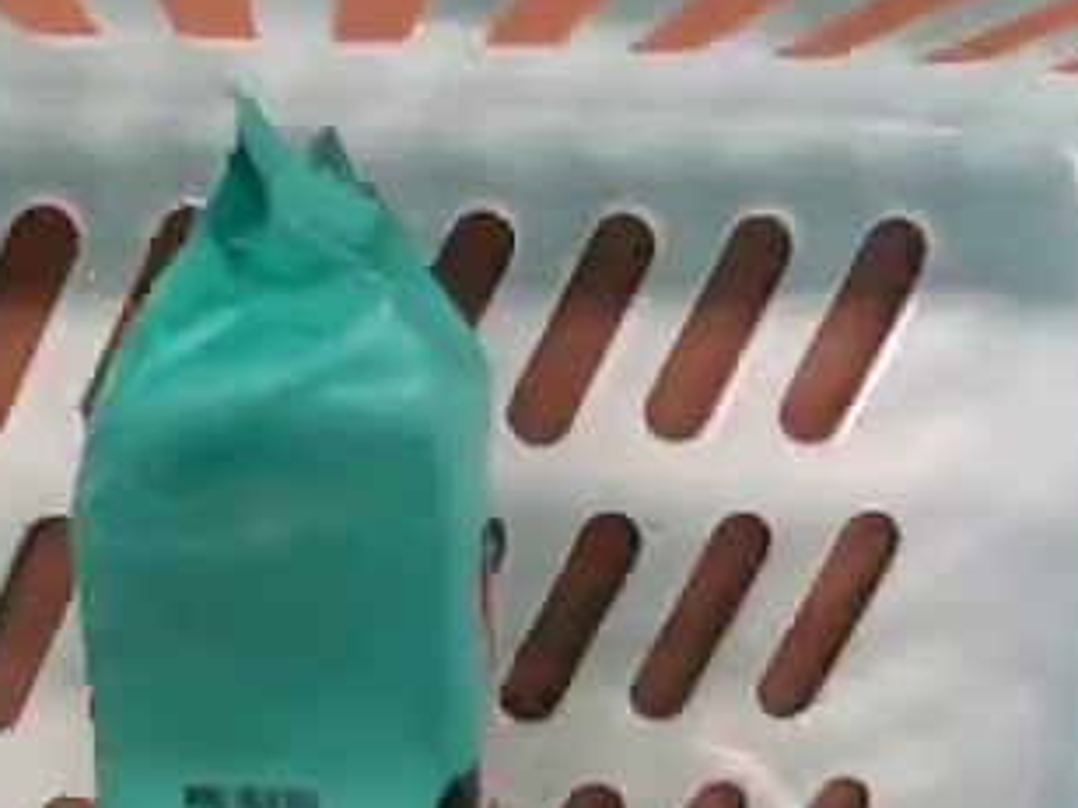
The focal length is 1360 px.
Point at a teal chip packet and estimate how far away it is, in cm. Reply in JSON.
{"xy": [281, 484], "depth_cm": 9.7}
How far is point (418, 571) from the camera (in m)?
0.098
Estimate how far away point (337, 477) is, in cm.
9.6
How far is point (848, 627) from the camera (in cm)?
22.7
